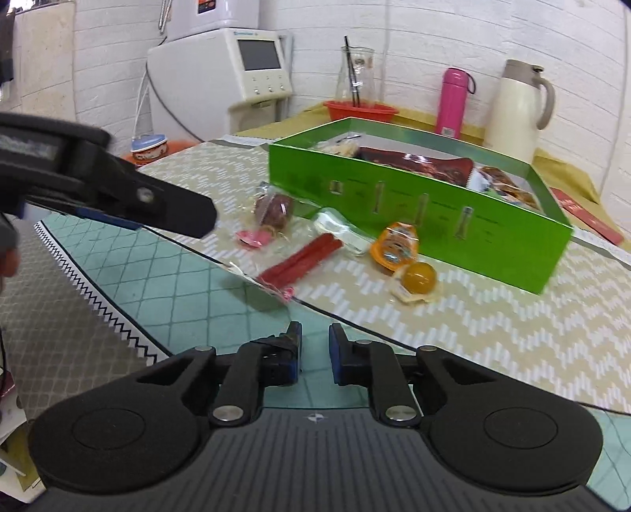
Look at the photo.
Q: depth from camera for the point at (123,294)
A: That's 19.1 centimeters.
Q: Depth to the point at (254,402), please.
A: 6.1 centimeters or so.
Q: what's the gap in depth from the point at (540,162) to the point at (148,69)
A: It's 17.9 centimeters deeper.
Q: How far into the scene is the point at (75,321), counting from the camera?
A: The depth is 16.2 centimeters.
